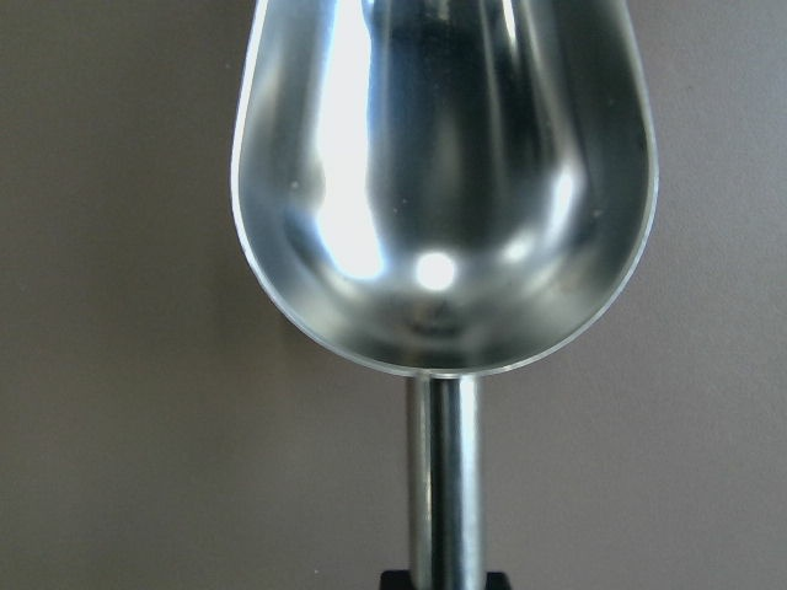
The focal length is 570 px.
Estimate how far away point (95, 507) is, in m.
0.207
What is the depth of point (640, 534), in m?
0.207
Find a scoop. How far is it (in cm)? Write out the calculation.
Position in the image: (444, 159)
Edge pixels: (269, 295), (616, 295)
Size in pixels = 616 - 269 = 347 px
Real size ≈ 7.6 cm
Distance = focal length · real size / size in pixels = 570 · 7.6 / 347 = 12.5 cm
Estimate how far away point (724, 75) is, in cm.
18.8
